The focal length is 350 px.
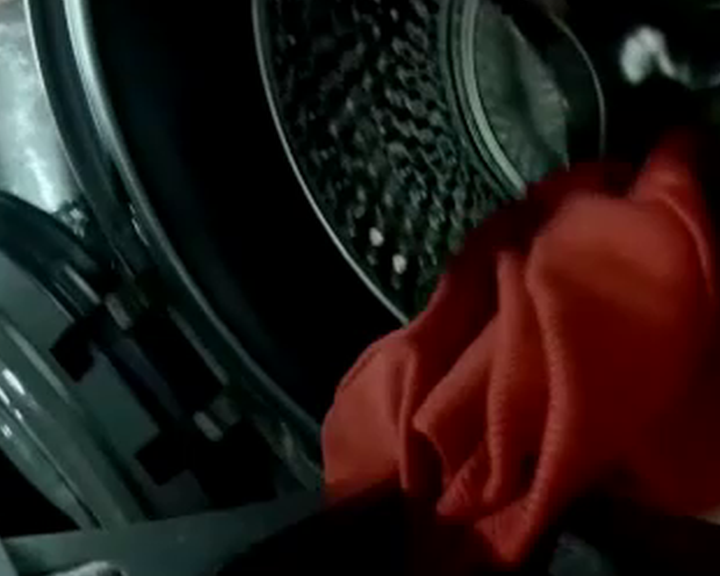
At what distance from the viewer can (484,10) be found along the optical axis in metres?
0.38

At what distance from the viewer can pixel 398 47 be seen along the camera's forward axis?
1.226 ft

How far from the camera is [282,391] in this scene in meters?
0.19

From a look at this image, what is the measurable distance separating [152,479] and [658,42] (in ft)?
2.06

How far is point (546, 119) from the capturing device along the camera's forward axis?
15.71 inches

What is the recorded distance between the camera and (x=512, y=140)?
0.46 metres

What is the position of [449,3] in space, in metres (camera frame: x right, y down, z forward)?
(0.093, -0.377, 0.386)

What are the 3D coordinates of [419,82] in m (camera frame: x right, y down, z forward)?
(0.063, -0.262, 0.413)

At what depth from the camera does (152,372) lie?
0.653ft

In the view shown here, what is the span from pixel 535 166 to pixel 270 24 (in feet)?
1.34

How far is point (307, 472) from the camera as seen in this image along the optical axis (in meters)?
0.22

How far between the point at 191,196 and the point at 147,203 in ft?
0.07

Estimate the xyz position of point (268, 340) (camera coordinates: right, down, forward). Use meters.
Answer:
(-0.047, 0.026, 0.181)

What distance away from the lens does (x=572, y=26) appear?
12.12 inches

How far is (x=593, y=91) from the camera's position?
1.033 ft
